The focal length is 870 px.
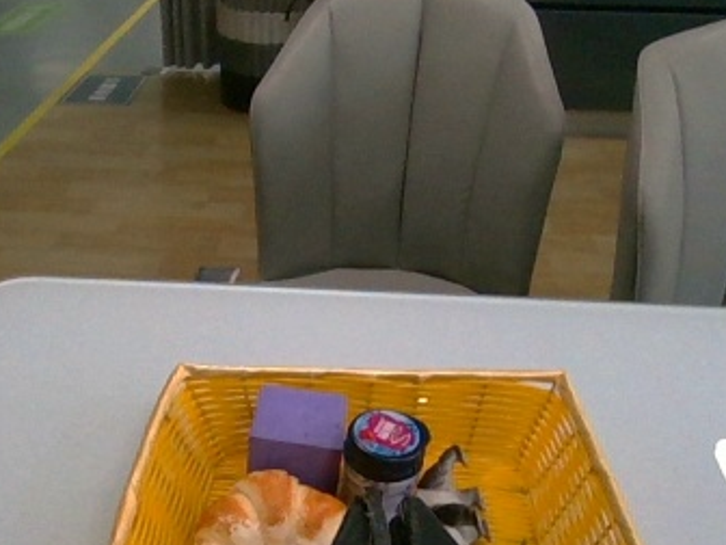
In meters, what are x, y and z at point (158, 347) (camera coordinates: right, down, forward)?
(-0.184, 0.067, 0.762)

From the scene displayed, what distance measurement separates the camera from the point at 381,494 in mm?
503

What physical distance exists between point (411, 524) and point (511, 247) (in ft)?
3.56

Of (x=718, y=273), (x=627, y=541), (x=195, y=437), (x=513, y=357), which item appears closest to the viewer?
(x=627, y=541)

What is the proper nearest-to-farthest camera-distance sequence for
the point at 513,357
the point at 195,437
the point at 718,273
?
the point at 195,437
the point at 513,357
the point at 718,273

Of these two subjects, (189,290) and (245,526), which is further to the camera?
(189,290)

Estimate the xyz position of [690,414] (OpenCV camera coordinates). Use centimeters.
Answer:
(26.2, 11.5, 70.4)

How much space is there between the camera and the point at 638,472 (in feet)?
2.08

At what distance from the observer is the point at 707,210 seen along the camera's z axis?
1087mm

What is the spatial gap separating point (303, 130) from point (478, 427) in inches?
24.39

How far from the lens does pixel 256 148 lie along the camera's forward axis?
3.701 feet

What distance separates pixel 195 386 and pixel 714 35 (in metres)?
0.80

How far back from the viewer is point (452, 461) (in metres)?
0.56

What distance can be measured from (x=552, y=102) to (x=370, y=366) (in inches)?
19.96

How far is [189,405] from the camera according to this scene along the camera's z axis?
0.59m

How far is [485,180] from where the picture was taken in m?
1.15

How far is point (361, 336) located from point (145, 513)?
0.35 metres

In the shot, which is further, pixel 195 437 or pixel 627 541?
pixel 195 437

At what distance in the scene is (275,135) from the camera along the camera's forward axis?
3.685 ft

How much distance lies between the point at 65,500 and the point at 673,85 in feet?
2.74

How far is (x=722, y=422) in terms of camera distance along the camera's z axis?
2.286ft

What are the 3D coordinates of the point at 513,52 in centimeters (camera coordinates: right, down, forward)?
(18.1, -26.6, 109.0)
